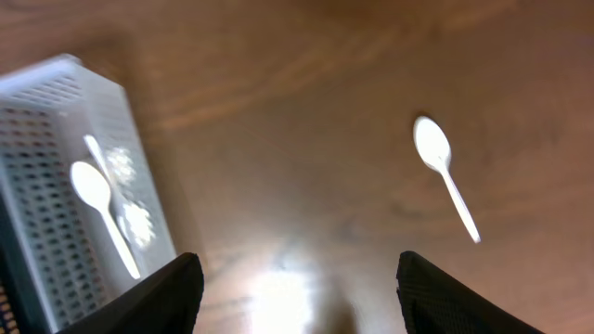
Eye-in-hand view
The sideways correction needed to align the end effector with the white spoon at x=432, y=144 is 6.7in right.
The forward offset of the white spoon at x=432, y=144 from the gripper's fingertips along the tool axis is 11.2in.
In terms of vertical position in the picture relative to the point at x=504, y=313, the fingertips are further up.
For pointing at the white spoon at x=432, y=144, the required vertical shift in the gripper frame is down.
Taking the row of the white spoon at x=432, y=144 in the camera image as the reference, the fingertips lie below it.
